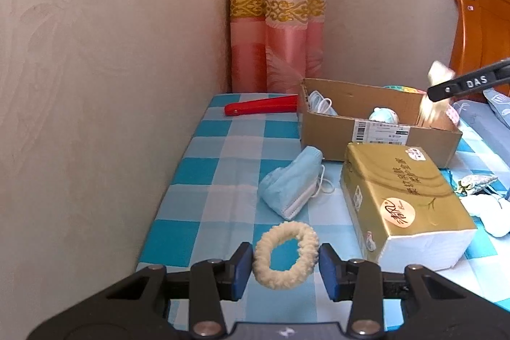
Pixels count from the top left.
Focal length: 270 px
### Claim one: the cream fluffy scrunchie at 286,255 sits left of the white pouch at 492,213. Claim two: the cream fluffy scrunchie at 286,255 sits right of the white pouch at 492,213. Which claim is true, the second claim or the first claim?
the first claim

### If you were aiming the camera, would you swing it right or left to put the box at 376,123 dead centre?
right

### If you pan a magnifier upward starting at the photo's bottom edge, which of the cream fluffy scrunchie at 286,255 or the gold tissue pack at 402,202 does it pass over first?
the cream fluffy scrunchie

### Loading items starting from the right side of the image, is the white pouch at 492,213 loaded before or after the cream fluffy scrunchie at 286,255?
before

### With y growing downward, would a filter keeping objects whose y is smaller than the y of the loose blue mask at 293,184 keep the cream fluffy scrunchie at 286,255?
no

